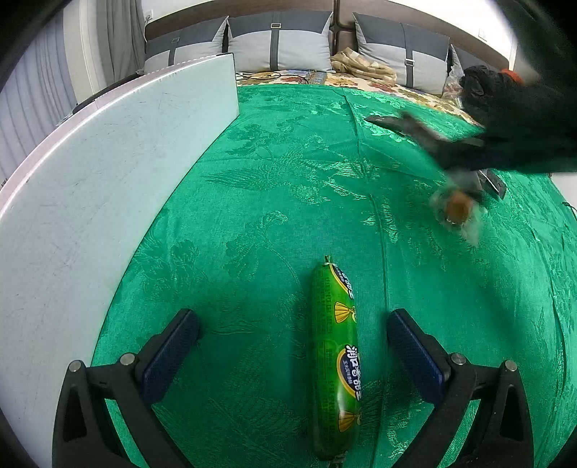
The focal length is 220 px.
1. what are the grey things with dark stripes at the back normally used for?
leaning or resting on
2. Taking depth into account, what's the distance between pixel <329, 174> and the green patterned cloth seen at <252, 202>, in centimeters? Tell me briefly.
Somewhere around 7 centimetres.
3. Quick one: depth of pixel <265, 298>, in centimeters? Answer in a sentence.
I'd say 12 centimetres.
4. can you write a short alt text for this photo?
a gripper's two dark jaws reach over a green cloth with grey cushions in the background.
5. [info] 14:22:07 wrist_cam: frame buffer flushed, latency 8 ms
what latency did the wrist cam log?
8 ms
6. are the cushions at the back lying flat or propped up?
propped up
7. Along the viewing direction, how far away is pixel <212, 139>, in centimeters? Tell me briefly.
Roughly 23 centimetres.
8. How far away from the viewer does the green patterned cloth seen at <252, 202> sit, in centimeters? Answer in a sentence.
I'd estimate 17 centimetres.
